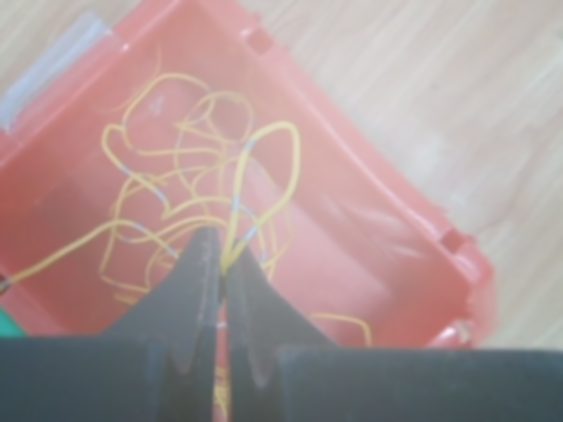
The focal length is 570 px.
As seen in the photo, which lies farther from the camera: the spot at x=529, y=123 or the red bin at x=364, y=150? the spot at x=529, y=123
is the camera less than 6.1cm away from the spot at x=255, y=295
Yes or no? no
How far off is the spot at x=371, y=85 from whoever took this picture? 26.2cm
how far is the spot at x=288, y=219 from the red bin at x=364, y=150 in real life 7.8cm
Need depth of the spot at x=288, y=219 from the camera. 25.5cm
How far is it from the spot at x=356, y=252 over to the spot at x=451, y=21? 11.5cm
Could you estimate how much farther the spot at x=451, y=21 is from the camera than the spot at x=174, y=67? 3.7cm
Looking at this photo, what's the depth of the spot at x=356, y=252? 25.9cm
